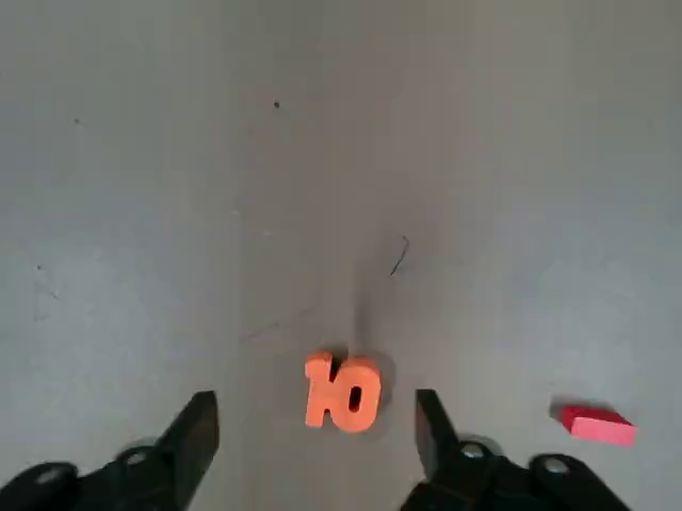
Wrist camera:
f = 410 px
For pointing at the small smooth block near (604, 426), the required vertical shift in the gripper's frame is down.
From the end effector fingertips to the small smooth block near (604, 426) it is 16 centimetres.
